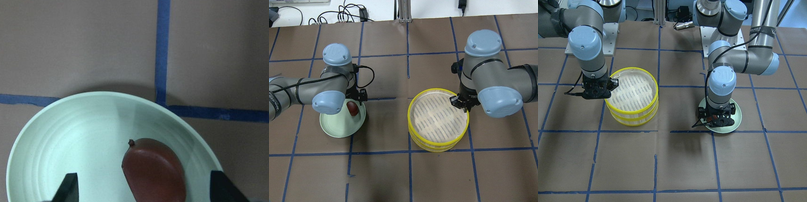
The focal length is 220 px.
Q: camera to the bun at pixel (155, 175) distance pls
A: 6 inches.
